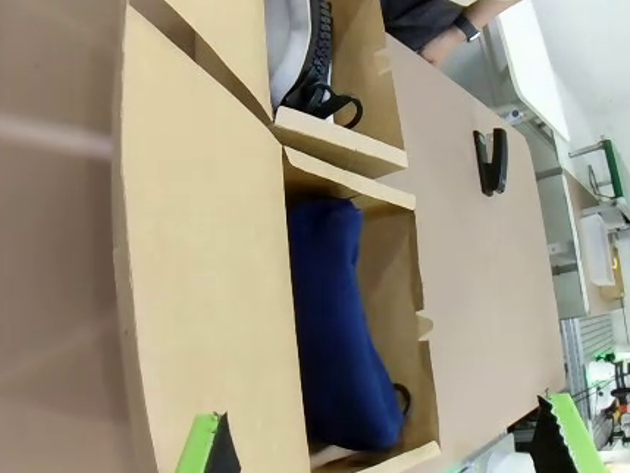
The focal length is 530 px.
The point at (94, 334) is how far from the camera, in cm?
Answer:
About 31.9 cm.
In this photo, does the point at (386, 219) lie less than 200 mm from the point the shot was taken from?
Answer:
No.
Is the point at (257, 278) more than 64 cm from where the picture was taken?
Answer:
No.
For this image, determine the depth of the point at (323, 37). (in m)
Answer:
About 0.434 m.
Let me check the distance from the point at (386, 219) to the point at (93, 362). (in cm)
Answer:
About 30.7 cm.
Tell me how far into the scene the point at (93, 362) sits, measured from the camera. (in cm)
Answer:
About 31.4 cm.
